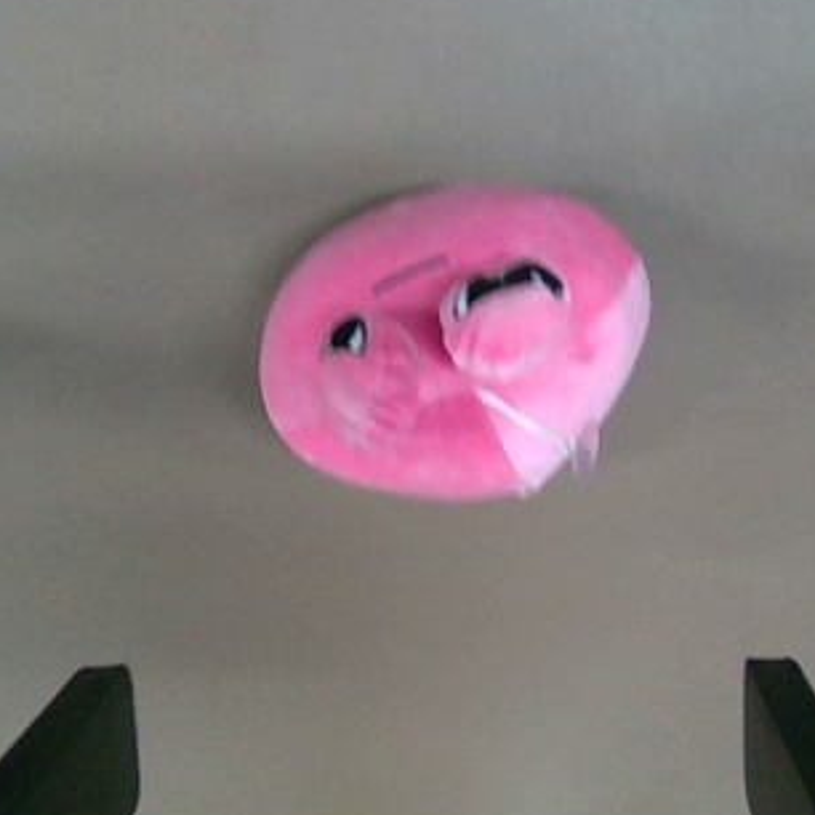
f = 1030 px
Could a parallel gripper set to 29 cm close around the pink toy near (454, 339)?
Yes.

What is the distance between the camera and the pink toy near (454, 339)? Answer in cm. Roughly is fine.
39 cm.

